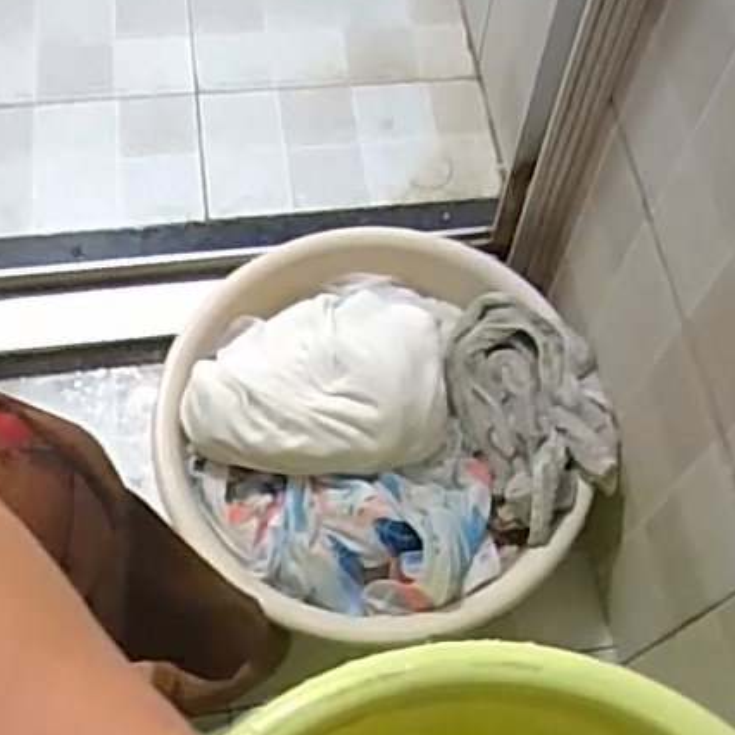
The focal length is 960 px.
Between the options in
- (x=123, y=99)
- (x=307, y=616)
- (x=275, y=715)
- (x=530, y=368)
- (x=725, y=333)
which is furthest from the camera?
(x=123, y=99)

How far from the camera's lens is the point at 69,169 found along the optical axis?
0.910m

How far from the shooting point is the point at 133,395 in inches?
33.10

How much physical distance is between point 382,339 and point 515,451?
12.7 cm

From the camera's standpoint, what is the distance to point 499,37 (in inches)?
38.09

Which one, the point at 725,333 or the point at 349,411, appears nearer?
the point at 725,333

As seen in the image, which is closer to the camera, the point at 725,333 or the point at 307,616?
the point at 725,333

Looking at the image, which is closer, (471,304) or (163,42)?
(471,304)

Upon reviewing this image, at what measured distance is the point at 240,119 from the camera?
0.958m

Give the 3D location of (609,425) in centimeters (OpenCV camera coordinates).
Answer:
(17.3, 4.1, 67.6)

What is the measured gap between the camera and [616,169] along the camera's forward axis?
2.123ft

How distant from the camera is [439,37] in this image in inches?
39.17

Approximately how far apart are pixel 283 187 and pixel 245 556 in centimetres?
38.2

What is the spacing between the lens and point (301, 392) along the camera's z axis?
2.193 feet

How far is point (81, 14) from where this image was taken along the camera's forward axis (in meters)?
0.972

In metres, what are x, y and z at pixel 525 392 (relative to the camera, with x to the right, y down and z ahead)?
(0.117, 0.018, 0.705)

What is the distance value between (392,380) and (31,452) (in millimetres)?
344

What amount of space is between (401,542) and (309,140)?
18.11 inches

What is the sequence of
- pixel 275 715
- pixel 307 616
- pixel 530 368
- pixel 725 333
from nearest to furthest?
pixel 275 715 → pixel 725 333 → pixel 307 616 → pixel 530 368

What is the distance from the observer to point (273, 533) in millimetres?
674

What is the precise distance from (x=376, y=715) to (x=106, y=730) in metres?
0.219

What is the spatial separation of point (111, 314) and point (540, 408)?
404mm

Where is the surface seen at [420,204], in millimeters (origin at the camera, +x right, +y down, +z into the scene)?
(50, -155, 911)
